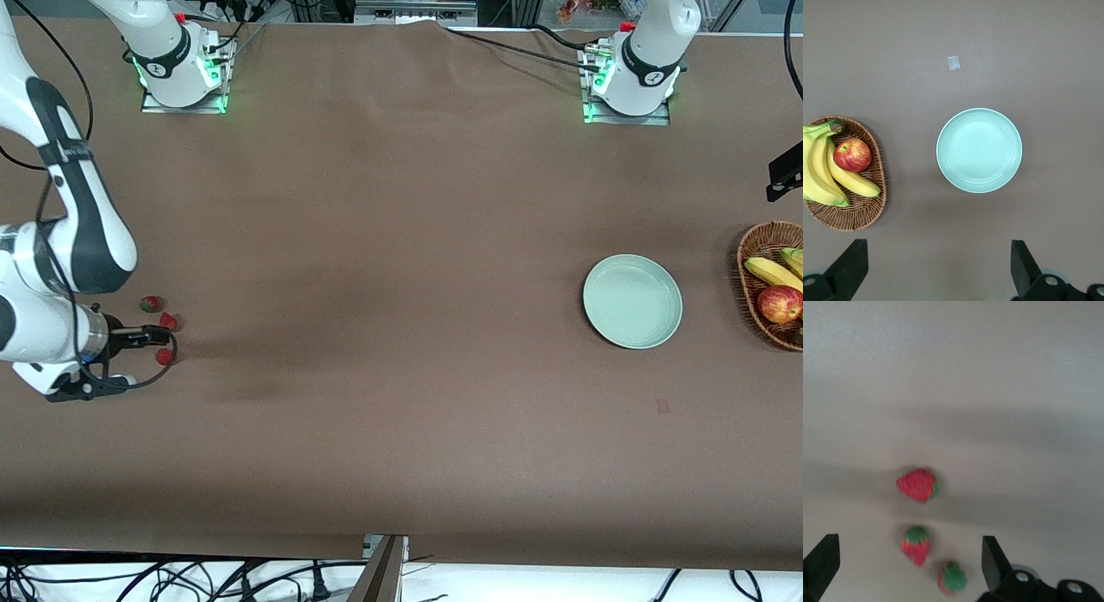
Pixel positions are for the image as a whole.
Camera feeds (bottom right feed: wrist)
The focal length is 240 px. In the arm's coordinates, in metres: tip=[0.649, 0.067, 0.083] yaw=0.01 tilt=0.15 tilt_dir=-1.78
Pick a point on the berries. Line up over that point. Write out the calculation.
Berries: at (916, 544)
Spot straight below the gripper: (919, 498)
Error right in the image: about -0.005 m
Error up in the image: about -0.051 m
Image right, in the arm's axes = (cos(yaw), sin(yaw)) = (cos(0.01), sin(0.01)) = (1.000, 0.010)
Image up, in the arm's axes = (-sin(yaw), cos(yaw)) = (-0.010, 1.000)
Move = error right * image right + error up * image up = -0.005 * (1.000, 0.010) + (-0.051) * (-0.010, 1.000) = (-0.004, -0.051) m
Target = tip + move = (0.649, 0.067) + (-0.004, -0.051) = (0.645, 0.016) m
Distance to move = sqrt((-0.004)^2 + (-0.051)^2) = 0.051 m
Already lined up (within 0.02 m)? 0.051 >= 0.02, so no
